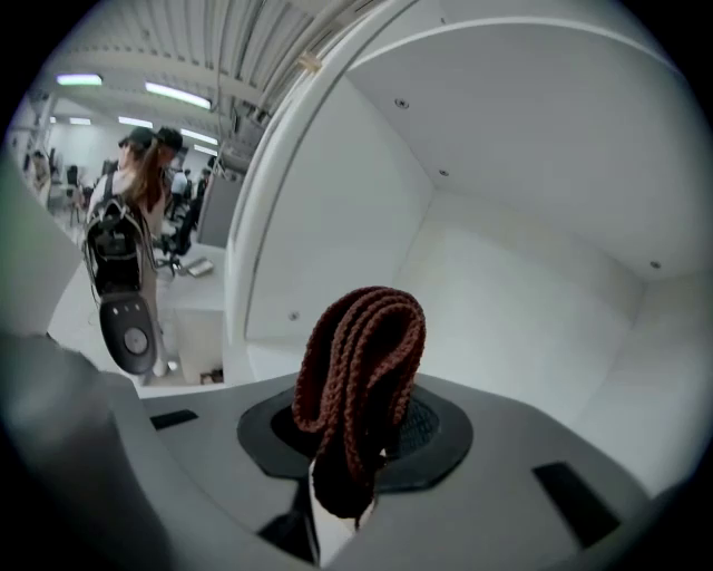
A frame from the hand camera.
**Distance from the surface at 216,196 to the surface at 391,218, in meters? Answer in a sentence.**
They're about 2.525 m apart.

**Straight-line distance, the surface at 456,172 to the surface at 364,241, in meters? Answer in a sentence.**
That's roughly 0.173 m.

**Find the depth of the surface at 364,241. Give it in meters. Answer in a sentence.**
It's roughly 0.227 m from the lens.

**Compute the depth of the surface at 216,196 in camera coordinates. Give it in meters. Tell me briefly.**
About 1.628 m from the camera.

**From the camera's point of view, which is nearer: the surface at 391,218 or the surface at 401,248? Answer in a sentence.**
I'd say the surface at 391,218.

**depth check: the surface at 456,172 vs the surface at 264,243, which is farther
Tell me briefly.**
the surface at 456,172

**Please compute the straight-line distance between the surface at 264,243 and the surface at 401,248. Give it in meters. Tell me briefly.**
Approximately 0.215 m.

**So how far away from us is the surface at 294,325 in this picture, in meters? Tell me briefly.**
0.212 m.

